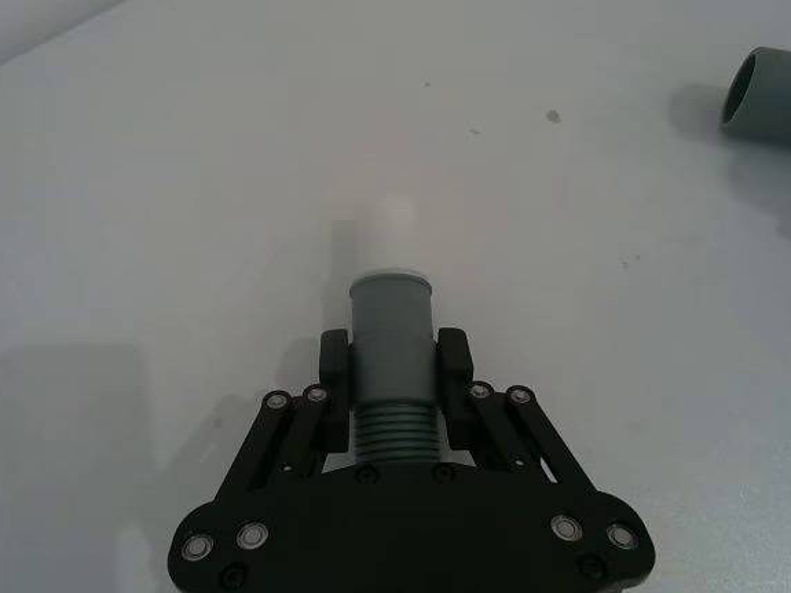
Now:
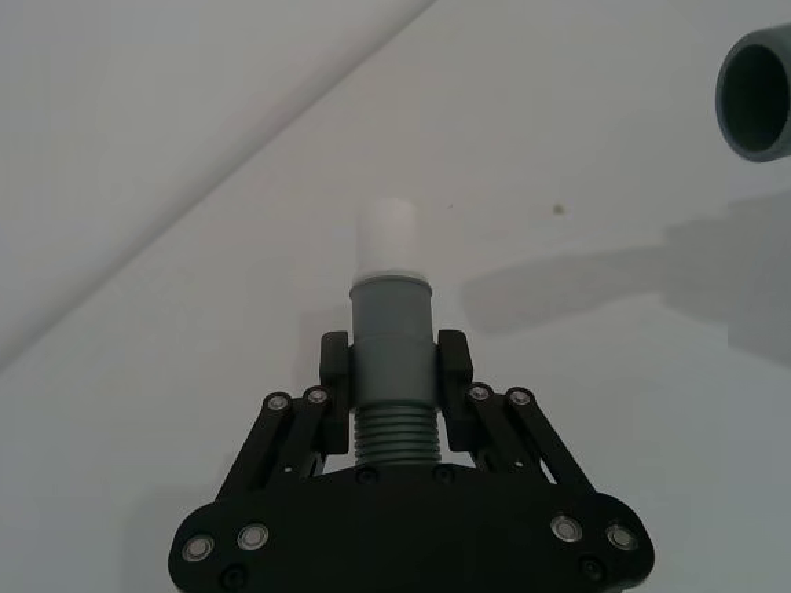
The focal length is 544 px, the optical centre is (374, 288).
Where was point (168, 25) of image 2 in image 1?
out of view
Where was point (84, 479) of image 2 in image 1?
out of view
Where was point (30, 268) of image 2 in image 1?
out of view
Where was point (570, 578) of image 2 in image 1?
on the gripper
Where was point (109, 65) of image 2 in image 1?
out of view
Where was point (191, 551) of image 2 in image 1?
on the gripper
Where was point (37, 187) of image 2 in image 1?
out of view
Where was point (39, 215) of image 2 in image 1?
out of view
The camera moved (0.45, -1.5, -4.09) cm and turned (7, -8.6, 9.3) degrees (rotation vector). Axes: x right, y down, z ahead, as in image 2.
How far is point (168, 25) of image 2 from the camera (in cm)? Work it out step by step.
Match in image 1: out of view, so can't triangulate
Estimated depth ≈ 23.1 cm
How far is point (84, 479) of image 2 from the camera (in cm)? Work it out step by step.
Match in image 1: out of view, so can't triangulate
Estimated depth ≈ 18.0 cm
